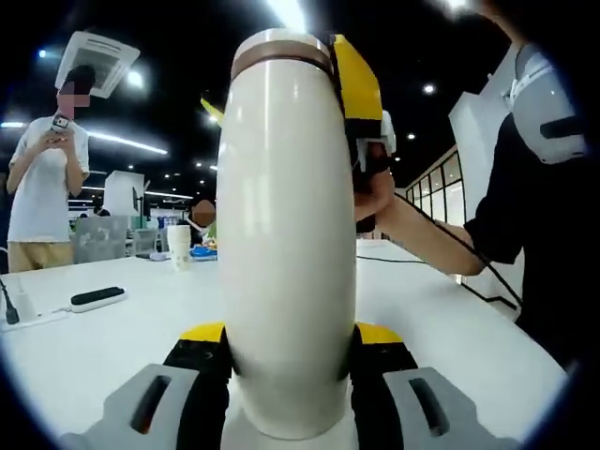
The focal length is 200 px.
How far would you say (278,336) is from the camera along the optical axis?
6.7 cm

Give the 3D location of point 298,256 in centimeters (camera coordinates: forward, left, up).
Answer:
(6.8, 0.2, -0.9)

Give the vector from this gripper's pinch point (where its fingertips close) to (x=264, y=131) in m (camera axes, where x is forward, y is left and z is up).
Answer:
(-0.058, 0.012, 0.087)

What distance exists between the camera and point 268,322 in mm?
68

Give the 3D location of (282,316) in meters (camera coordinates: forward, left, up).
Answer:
(0.068, 0.008, -0.031)

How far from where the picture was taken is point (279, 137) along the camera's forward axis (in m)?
0.066

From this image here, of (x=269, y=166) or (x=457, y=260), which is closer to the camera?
(x=269, y=166)

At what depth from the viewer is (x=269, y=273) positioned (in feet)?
0.220

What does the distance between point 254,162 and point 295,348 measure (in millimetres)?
72

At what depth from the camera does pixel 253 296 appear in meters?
0.068

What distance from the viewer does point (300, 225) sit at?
0.068 m

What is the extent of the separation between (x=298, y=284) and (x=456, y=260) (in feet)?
0.998

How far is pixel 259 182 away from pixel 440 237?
0.280 metres

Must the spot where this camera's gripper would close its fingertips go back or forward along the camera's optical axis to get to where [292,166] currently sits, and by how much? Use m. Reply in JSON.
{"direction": "back", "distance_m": 0.058}

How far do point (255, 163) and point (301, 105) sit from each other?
0.097 feet

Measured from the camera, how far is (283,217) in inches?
2.63

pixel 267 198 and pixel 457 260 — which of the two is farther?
pixel 457 260

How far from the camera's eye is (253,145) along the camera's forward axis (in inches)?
2.63

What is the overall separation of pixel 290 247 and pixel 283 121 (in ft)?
0.153

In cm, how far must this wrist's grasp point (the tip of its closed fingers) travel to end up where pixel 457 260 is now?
27.7

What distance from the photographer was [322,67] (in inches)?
2.89

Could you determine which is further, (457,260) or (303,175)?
(457,260)

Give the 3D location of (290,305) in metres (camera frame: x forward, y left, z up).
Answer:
(0.068, 0.005, -0.026)
